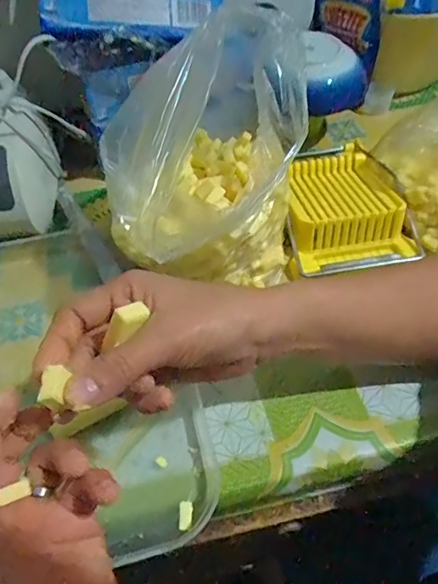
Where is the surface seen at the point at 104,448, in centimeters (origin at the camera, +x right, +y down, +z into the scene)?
(-8.4, 11.5, 35.3)

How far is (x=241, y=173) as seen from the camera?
0.42 metres

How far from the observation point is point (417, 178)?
1.533ft

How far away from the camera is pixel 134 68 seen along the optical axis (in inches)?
17.90

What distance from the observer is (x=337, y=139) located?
585mm

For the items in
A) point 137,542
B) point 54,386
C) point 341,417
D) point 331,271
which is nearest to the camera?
point 54,386

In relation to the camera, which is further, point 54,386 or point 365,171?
point 365,171

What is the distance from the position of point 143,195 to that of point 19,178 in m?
0.17

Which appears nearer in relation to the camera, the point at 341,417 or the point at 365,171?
the point at 341,417

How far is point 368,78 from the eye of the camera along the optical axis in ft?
1.89

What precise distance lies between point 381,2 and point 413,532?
1.803 ft

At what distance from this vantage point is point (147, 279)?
0.906 ft

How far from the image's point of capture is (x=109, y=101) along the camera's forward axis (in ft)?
1.56

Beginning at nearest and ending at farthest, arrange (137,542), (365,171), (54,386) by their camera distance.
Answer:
(54,386), (137,542), (365,171)

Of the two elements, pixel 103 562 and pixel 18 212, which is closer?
pixel 103 562

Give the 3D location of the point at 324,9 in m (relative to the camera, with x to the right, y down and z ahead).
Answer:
(0.124, -0.332, 0.562)

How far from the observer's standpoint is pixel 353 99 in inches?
21.55

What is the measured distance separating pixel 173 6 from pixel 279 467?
43.1 centimetres

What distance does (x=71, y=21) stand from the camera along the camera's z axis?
43.3 cm

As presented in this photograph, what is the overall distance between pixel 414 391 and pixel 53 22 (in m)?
0.44

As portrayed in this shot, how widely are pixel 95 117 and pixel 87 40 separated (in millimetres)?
76

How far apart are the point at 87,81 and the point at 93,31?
49 millimetres

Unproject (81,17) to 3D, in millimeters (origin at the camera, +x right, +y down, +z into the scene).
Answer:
(-128, -255, 441)
